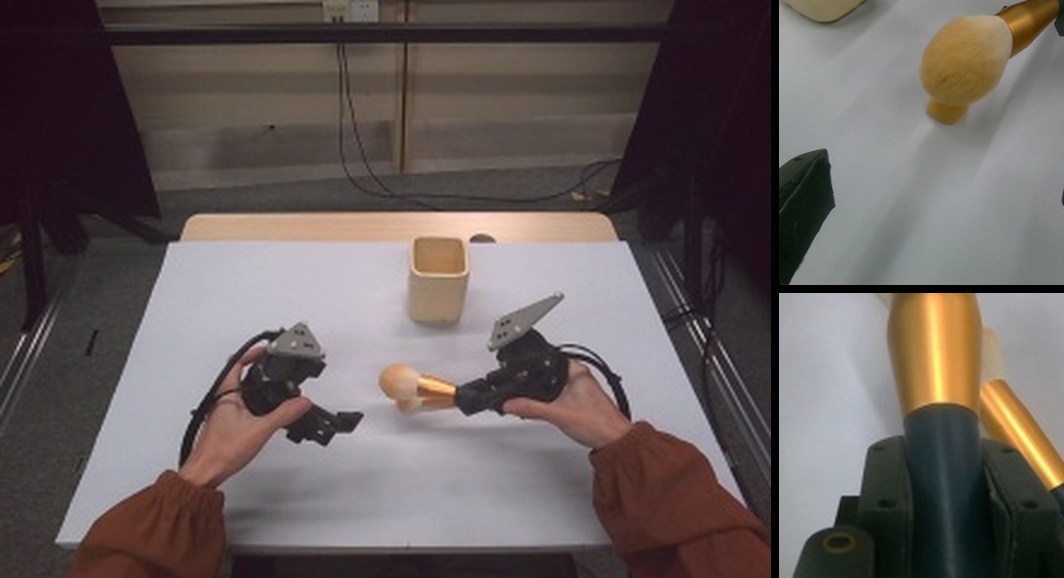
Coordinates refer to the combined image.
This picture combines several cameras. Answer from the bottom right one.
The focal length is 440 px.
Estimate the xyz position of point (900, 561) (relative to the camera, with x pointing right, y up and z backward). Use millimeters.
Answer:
(-4, -21, -74)

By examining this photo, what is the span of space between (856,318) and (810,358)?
3.1 centimetres

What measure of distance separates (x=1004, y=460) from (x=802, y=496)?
0.11 meters

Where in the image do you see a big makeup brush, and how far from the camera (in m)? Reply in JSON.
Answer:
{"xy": [934, 328], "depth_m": 0.091}

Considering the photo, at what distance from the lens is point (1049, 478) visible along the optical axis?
0.498ft

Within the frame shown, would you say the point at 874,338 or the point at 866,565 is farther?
the point at 874,338

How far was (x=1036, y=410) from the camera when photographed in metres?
0.18

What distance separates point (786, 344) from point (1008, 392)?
11.8cm

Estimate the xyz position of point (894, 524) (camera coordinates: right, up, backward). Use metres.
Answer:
(-0.005, -0.015, -0.073)

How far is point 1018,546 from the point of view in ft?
0.24

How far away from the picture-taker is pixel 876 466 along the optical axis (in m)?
0.09

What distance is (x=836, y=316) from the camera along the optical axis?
221mm

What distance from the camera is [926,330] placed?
91 millimetres

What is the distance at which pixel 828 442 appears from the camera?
0.19 metres

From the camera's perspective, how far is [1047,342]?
0.640 ft

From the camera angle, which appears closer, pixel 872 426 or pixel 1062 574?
pixel 1062 574

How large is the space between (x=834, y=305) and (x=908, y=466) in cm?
16.0

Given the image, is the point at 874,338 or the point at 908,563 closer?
the point at 908,563
